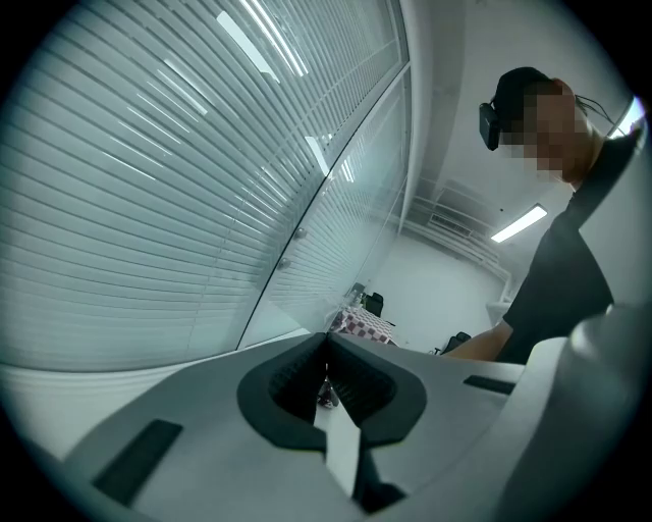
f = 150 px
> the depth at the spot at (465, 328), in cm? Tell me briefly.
From where the picture was taken, the spot at (465, 328) is about 293.5 centimeters away.
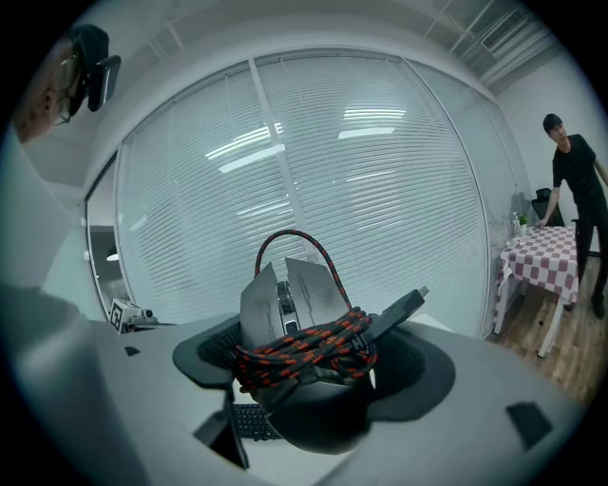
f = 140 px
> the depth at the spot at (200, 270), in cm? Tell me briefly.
From where the picture was taken, the spot at (200, 270) is about 54.3 centimeters away.
